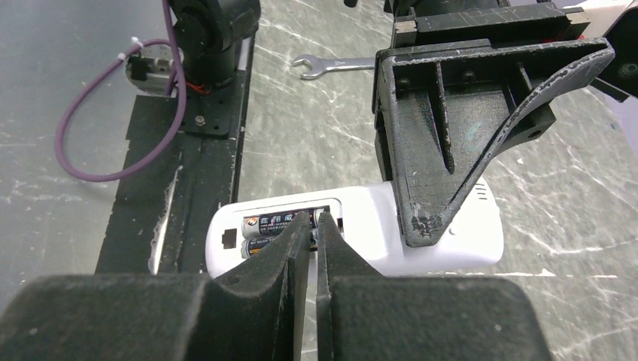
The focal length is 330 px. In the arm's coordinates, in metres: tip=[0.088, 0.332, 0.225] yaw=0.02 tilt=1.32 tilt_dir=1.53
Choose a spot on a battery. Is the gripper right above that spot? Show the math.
Battery: pixel (266, 225)
Where the gripper would land: (271, 284)
Gap right in the picture ~ -0.020 m
Gap up in the picture ~ 0.001 m
Picture right, in the arm's axes = (cos(yaw), sin(yaw)) = (cos(0.02), sin(0.02)) = (1.000, 0.020)
Picture up, in the arm's axes = (-sin(yaw), cos(yaw)) = (-0.020, 1.000)
Move = gap right * picture right + gap up * picture up = -0.020 * (1.000, 0.020) + 0.001 * (-0.020, 1.000) = (-0.020, 0.001) m
New position = tip + move = (0.088, 0.332) + (-0.020, 0.001) = (0.068, 0.333) m
Distance to move = sqrt((-0.020)**2 + 0.001**2) = 0.02002 m
Lined up (within 0.02 m)? 0.02002 >= 0.02, so no
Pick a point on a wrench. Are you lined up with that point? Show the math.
Wrench: pixel (322, 65)
Where the gripper would land: (271, 284)
Gap right in the picture ~ 0.053 m
Gap up in the picture ~ 0.320 m
Picture right, in the arm's axes = (cos(yaw), sin(yaw)) = (cos(0.02), sin(0.02)) = (1.000, 0.020)
Picture up, in the arm's axes = (-sin(yaw), cos(yaw)) = (-0.020, 1.000)
Move = gap right * picture right + gap up * picture up = 0.053 * (1.000, 0.020) + 0.320 * (-0.020, 1.000) = (0.047, 0.321) m
New position = tip + move = (0.088, 0.332) + (0.047, 0.321) = (0.135, 0.653) m
Distance to move = sqrt(0.047**2 + 0.321**2) = 0.324 m
Lined up (within 0.02 m)? 0.324 >= 0.02, so no
